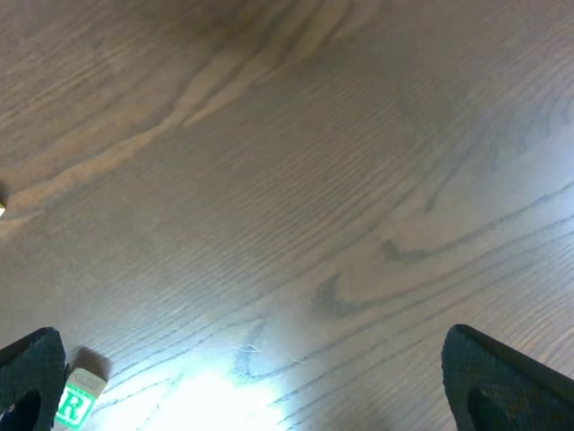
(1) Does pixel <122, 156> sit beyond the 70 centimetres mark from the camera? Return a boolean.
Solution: false
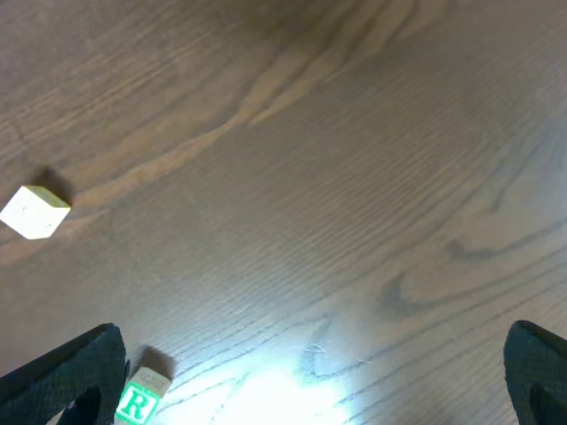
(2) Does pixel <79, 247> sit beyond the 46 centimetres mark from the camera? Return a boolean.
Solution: false
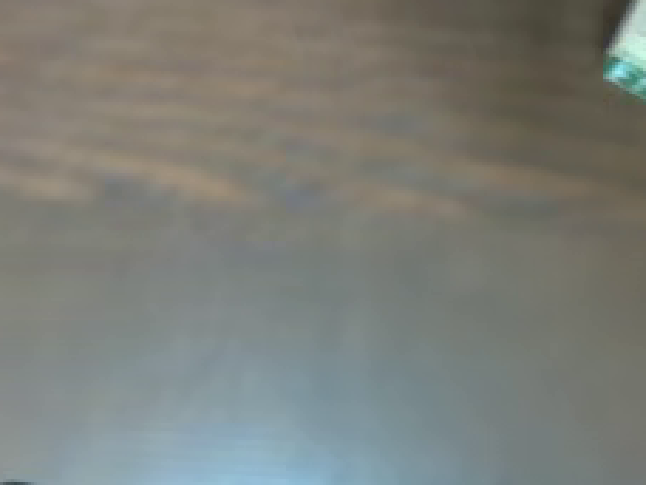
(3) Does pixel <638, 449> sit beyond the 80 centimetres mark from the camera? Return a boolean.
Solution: false
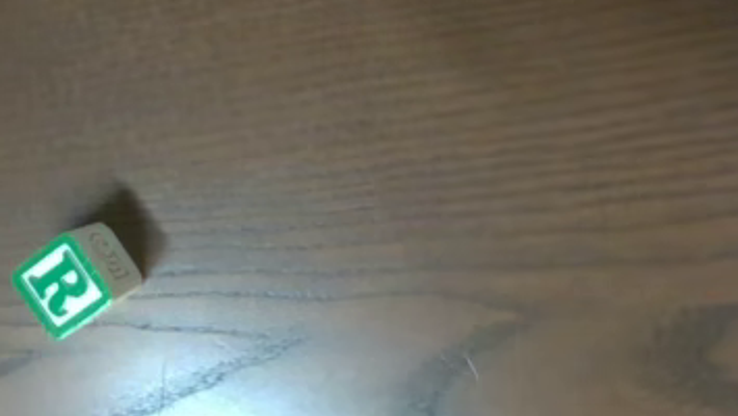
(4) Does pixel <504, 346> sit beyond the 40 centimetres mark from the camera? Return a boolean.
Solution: false
